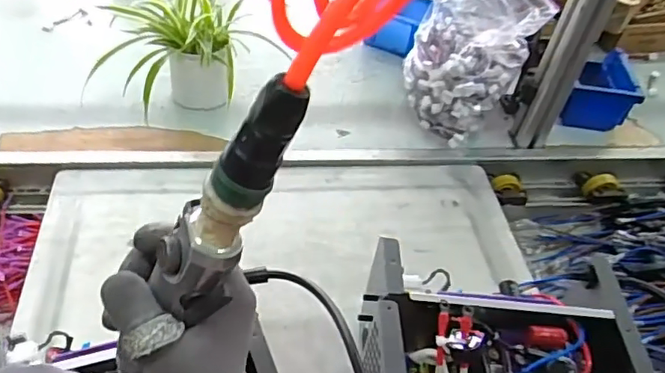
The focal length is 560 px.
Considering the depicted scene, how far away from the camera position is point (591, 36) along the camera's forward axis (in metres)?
0.732

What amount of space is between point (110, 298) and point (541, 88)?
680mm

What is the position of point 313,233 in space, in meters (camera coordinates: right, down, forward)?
(-0.025, 0.060, 0.703)

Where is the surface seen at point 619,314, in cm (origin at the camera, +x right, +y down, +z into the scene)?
(23.2, 10.6, 48.1)

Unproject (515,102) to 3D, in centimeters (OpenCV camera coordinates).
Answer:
(27.6, -12.6, 90.2)

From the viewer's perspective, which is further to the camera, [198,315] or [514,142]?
[514,142]

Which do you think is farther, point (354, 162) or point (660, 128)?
point (660, 128)

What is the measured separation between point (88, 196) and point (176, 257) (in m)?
0.501

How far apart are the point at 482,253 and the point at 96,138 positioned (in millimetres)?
547

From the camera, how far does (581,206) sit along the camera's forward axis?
2.767 ft

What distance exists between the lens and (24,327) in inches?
22.40

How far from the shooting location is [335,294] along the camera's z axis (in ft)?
2.130

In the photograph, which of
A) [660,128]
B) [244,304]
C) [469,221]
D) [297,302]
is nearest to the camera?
[244,304]

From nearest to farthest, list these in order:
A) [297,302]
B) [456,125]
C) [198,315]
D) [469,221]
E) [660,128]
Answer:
[198,315]
[297,302]
[469,221]
[456,125]
[660,128]

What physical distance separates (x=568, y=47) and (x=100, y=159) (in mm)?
630

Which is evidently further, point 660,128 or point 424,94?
point 660,128

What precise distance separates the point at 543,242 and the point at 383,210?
9.72 inches

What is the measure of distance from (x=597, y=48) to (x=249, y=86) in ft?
2.134

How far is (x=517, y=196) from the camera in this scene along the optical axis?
82.7 centimetres

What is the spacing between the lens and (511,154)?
2.805ft

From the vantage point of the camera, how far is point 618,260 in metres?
0.766

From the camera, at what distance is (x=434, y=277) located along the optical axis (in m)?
0.512

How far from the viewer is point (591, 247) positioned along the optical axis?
820mm
